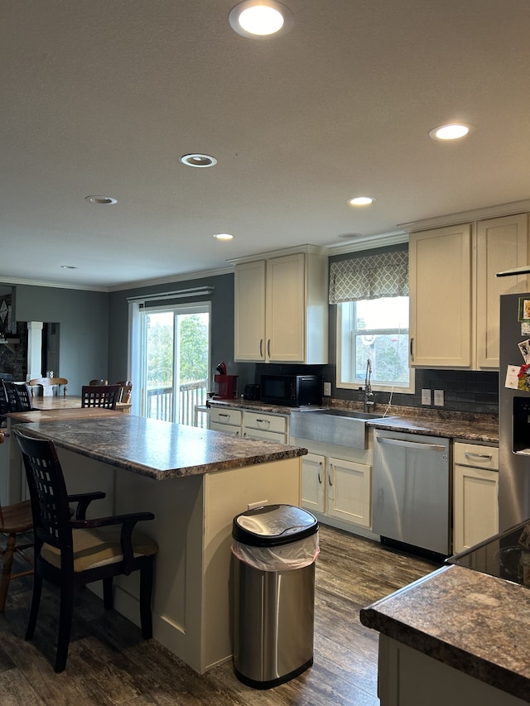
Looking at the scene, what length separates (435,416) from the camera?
4.02 metres

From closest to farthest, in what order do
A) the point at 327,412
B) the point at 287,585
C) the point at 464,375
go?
the point at 287,585 < the point at 464,375 < the point at 327,412

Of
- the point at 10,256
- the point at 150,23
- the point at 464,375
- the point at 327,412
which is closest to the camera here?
the point at 150,23

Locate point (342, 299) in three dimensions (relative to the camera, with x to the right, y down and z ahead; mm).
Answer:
(704, -489, 4703)

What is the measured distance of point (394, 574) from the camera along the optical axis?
3.25 metres

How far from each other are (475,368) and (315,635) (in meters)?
1.98

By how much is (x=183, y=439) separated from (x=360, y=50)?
6.30ft

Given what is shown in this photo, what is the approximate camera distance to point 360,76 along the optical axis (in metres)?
1.83

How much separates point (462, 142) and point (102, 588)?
292cm

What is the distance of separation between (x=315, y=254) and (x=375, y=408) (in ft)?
4.89

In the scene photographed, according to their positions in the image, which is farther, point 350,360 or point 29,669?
point 350,360

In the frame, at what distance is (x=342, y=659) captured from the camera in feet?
7.63

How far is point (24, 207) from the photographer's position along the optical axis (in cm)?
354

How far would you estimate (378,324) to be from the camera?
4.58 m

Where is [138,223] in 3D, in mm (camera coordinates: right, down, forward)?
(-968, -990, 3965)

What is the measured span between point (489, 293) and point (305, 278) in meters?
1.71

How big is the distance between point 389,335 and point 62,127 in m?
3.08

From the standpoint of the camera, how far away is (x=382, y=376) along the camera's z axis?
4.50 metres

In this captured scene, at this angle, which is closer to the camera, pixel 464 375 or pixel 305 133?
pixel 305 133

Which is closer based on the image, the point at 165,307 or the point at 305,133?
the point at 305,133

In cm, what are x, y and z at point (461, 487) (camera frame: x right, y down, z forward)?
(125, 85, 328)

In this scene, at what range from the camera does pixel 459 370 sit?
3697 mm

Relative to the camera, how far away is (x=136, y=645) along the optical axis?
94.0 inches
